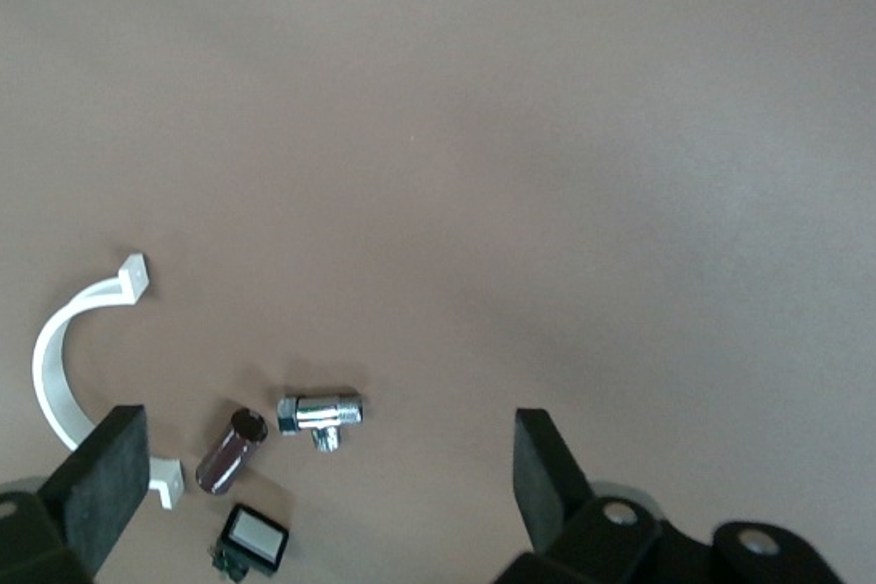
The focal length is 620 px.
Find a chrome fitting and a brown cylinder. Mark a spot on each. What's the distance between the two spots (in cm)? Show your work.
Chrome fitting: at (320, 416), depth ~ 43.1 cm
Brown cylinder: at (244, 433), depth ~ 43.9 cm
Gap across the image ~ 5.6 cm
Depth gap = 43.9 - 43.1 = 0.8 cm
Total distance = sqrt(gap across the image**2 + depth gap**2) = sqrt(5.6**2 + 0.8**2) = 5.7 cm
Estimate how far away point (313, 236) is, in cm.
40.8
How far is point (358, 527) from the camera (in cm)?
48.1
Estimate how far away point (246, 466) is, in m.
0.475
